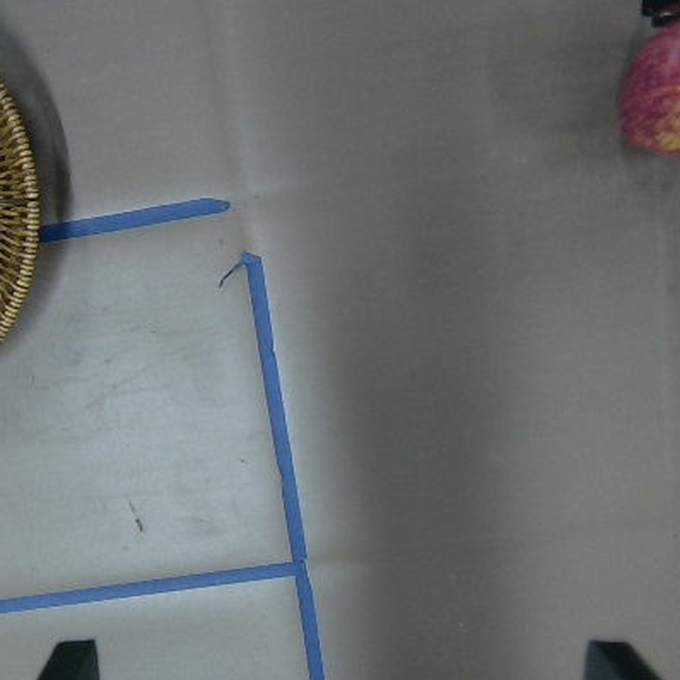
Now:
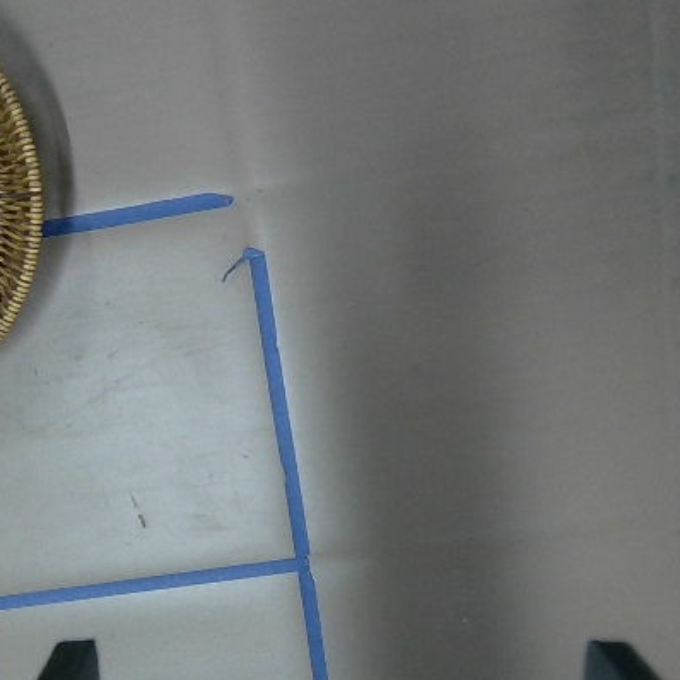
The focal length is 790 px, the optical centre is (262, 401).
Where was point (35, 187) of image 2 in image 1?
[32, 192]
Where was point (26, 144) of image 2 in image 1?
[23, 149]
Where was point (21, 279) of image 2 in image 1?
[18, 284]
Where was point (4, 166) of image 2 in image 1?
[1, 172]
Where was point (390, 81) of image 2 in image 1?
[386, 86]
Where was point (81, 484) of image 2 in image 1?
[78, 488]
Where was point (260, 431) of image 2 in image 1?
[257, 435]
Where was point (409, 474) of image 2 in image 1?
[405, 477]
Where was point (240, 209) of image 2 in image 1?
[236, 214]
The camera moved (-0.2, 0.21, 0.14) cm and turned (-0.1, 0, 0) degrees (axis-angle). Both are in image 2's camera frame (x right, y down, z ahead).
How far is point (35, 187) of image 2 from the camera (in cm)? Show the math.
Same point in image 1: (32, 192)
Lens distortion: small
Corrected for the turn = (32, 192) rotated by (0.1, 0, 0) degrees = (32, 191)
Disparity in y = 191 − 187 = 4 px, too small to triangulate
Depth by eye ≈ 43.7 cm
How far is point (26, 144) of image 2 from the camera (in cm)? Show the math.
Same point in image 1: (23, 149)
Lens distortion: small
Corrected for the turn = (23, 149) rotated by (0.1, 0, 0) degrees = (23, 147)
Disparity in x = 23 − 26 = -3 px, too small to triangulate
Depth by eye ≈ 43.1 cm
